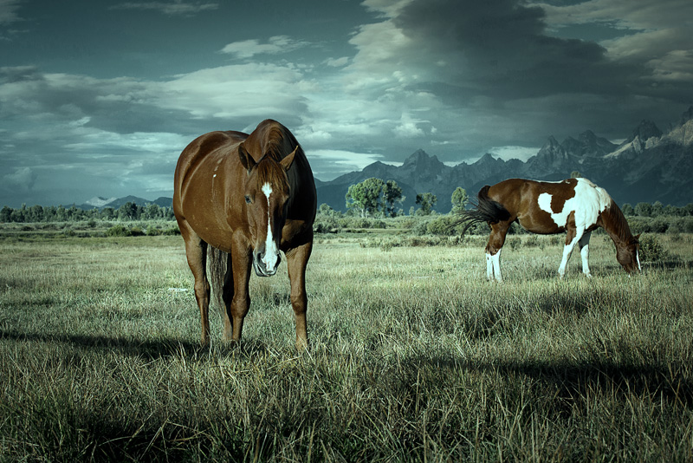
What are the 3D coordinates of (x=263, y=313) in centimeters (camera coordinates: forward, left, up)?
(743, 136, -134)

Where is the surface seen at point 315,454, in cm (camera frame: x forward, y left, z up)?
(245, 17, -121)

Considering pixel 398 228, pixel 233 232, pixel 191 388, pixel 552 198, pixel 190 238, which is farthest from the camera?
pixel 398 228

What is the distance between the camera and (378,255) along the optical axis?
20219 mm

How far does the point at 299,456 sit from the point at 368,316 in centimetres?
416

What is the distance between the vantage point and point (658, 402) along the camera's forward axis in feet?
9.96

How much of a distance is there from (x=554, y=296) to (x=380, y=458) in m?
5.87

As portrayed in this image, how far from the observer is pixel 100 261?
65.8 feet

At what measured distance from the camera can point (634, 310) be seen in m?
6.16

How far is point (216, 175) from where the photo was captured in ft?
18.1

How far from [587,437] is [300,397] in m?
1.74

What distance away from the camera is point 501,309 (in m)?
6.35

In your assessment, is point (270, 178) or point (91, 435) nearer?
point (91, 435)

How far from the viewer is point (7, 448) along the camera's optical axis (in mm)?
2387

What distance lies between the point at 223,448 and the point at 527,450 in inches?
62.8

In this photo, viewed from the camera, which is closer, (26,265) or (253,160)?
(253,160)

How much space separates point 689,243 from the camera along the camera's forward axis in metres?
21.6

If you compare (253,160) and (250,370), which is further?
(253,160)

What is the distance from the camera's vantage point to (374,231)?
54.0m

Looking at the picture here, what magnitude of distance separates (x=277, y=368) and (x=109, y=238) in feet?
143

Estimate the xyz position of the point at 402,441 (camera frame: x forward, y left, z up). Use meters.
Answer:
(2.61, -0.32, -1.21)

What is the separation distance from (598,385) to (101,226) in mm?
83195

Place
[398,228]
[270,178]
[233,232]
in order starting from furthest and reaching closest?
[398,228] > [233,232] > [270,178]
